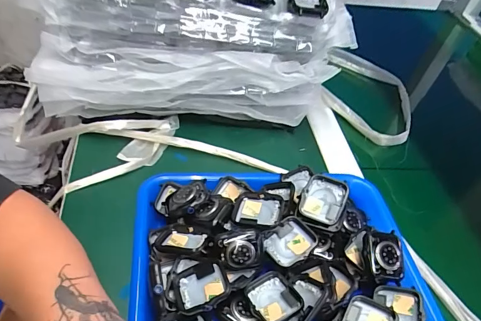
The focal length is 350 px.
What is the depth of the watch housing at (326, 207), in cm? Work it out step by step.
Edge pixels: (329, 177), (316, 227)
True span ≈ 4.8 cm
Span in pixels = √((329 − 316)² + (227 − 177)²) = 52 px
Depth = focal length × true span / span in pixels = 350 × 4.8 / 52 = 32.3 cm
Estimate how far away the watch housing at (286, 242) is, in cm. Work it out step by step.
Edge pixels: (272, 260), (307, 227)
True span ≈ 4.2 cm
Span in pixels = √((307 − 272)² + (260 − 227)²) = 48 px
Depth = focal length × true span / span in pixels = 350 × 4.2 / 48 = 30.6 cm
